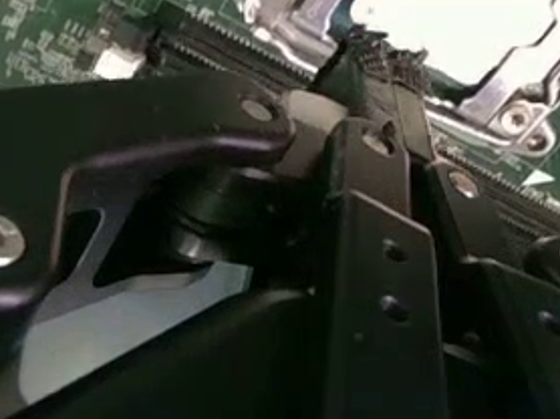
The distance between the lens and the spot at pixel x=260, y=256 is 0.11 m.
The distance between the lens and the spot at pixel x=83, y=154 is 0.09 m.
The distance between the lens and the spot at pixel x=317, y=283 is 0.09 m.
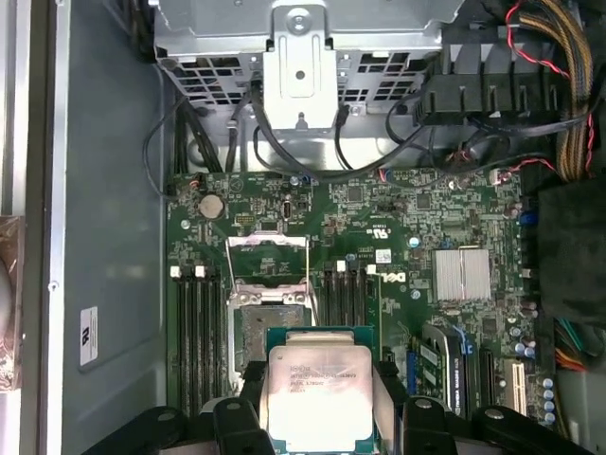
The distance between the lens and the cpu cover seen at x=270, y=259 is 0.32 m.
The distance between the lens and the green motherboard seen at x=398, y=218 is 0.32 m.
The distance between the lens and the spot at pixel x=527, y=37 is 0.24 m.
